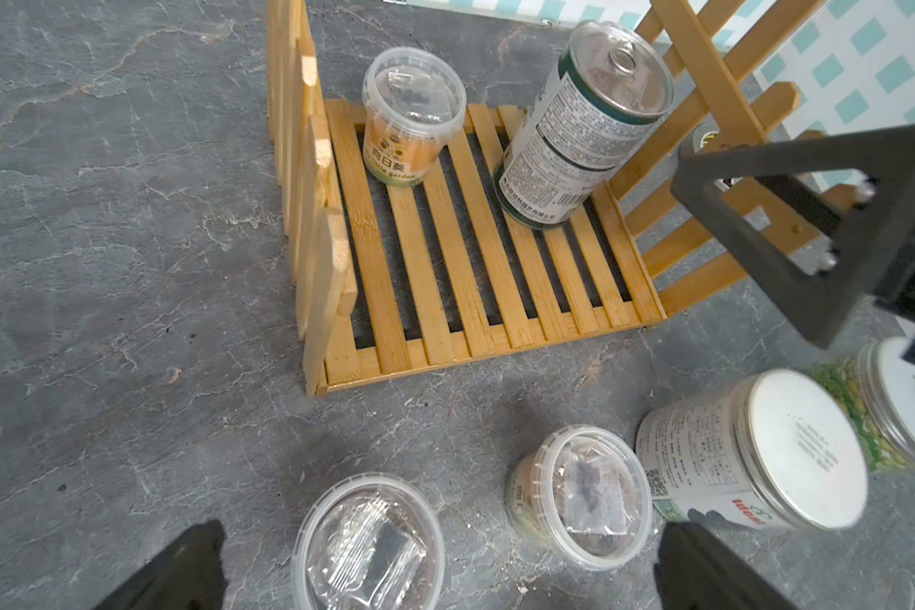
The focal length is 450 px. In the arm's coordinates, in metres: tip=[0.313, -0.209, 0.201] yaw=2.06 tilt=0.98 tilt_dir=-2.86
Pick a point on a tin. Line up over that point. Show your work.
Tin: at (607, 92)
Spot straight below the gripper: (352, 551)
Gap right in the picture: about 0.119 m
Gap up in the picture: about 0.223 m
Picture right, in the arm's axes = (cos(yaw), sin(yaw)) = (cos(2.06), sin(2.06)) = (-0.470, 0.883)
Picture up, in the arm's axes = (-sin(yaw), cos(yaw)) = (-0.883, -0.470)
Move = gap right * picture right + gap up * picture up = 0.119 * (-0.470, 0.883) + 0.223 * (-0.883, -0.470) = (-0.253, 0.000) m
New position = tip + move = (0.313, -0.209) + (-0.253, 0.000) = (0.060, -0.209) m
Length of the move = sqrt((-0.253)^2 + 0.000^2) = 0.253 m
Lined up before the move (within 0.02 m)? 0.253 >= 0.02, so no
